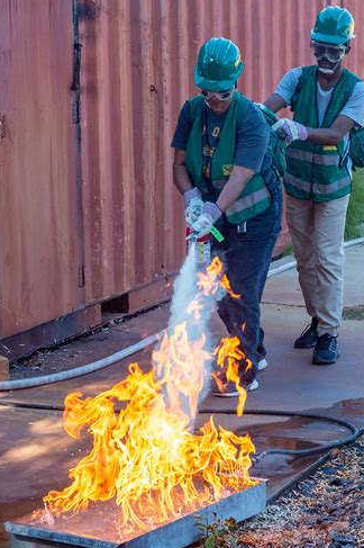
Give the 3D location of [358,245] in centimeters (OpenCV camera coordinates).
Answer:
(165, -26, 1128)

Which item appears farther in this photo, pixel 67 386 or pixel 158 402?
pixel 67 386

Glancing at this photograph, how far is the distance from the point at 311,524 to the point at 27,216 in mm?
3089

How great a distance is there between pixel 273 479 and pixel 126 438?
739mm

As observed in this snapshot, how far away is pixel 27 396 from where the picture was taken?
262 inches

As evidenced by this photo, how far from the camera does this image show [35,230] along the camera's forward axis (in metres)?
7.28

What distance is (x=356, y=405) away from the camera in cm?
640

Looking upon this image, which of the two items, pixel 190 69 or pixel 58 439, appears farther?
pixel 190 69

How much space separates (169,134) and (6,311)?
2356 mm

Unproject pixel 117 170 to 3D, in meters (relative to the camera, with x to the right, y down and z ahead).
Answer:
(-0.43, -0.70, 8.21)

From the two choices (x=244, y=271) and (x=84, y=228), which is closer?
(x=244, y=271)

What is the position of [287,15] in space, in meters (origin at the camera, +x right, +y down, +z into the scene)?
(0.93, -2.29, 10.76)

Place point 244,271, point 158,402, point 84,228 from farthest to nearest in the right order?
point 84,228 → point 244,271 → point 158,402

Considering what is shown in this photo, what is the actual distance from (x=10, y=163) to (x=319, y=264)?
1.90 metres

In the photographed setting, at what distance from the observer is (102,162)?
7.99 meters

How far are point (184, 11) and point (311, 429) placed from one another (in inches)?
160

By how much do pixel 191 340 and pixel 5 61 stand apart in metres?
2.05

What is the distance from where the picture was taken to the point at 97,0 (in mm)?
7846

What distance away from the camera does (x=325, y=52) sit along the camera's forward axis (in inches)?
267

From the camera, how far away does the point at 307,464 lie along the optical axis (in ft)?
17.9

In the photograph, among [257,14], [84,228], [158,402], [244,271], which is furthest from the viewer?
[257,14]

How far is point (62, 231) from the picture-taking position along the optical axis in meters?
7.56

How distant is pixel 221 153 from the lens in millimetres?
6167
